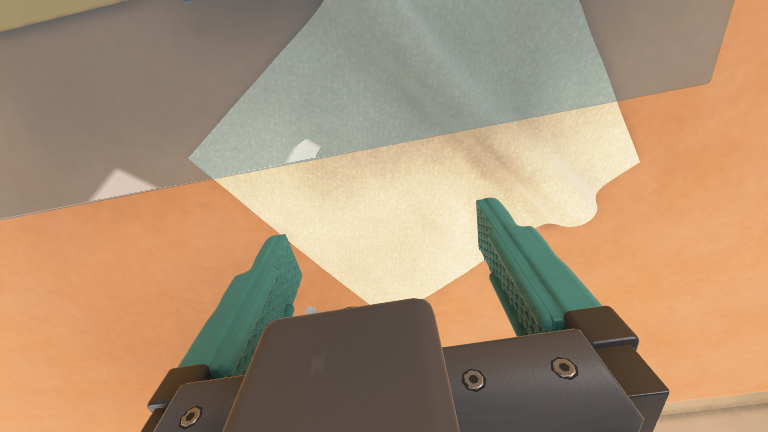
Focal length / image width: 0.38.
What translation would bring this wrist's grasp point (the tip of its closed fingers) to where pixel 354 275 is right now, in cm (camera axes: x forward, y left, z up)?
(6.5, 2.1, -3.1)

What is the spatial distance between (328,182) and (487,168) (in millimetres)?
96

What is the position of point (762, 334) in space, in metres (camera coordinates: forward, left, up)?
(0.261, -0.323, -0.101)

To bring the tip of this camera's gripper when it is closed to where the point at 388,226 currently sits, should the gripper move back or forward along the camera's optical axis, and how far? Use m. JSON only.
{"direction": "forward", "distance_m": 0.046}

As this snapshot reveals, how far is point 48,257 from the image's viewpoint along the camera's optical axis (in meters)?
0.213

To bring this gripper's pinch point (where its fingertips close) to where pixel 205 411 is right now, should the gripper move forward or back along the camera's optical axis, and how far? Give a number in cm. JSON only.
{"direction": "back", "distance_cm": 9.1}

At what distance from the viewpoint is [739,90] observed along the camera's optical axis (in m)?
0.166

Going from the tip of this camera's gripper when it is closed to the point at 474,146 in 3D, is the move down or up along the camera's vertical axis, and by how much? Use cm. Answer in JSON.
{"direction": "up", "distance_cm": 5.0}

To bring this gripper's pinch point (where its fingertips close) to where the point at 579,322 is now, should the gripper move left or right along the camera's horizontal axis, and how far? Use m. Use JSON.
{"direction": "right", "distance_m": 0.050}

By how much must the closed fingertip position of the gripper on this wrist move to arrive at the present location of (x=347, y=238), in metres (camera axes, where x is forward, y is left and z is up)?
(0.050, 0.025, -0.003)

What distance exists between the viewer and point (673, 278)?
23.0 centimetres

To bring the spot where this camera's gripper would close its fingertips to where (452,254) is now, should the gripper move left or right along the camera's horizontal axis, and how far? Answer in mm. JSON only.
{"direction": "right", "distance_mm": 48}

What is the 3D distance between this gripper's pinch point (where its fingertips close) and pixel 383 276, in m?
0.073

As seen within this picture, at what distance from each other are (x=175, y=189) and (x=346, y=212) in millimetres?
106

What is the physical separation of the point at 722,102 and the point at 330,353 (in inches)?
9.65

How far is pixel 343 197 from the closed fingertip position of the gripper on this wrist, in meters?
0.050

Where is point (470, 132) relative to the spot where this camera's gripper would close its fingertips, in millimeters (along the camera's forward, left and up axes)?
(2, -45, 56)

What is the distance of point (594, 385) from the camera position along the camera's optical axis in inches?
2.23

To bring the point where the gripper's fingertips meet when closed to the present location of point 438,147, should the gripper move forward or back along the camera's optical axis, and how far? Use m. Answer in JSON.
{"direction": "forward", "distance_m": 0.020}

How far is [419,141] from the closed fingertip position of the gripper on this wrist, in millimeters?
62
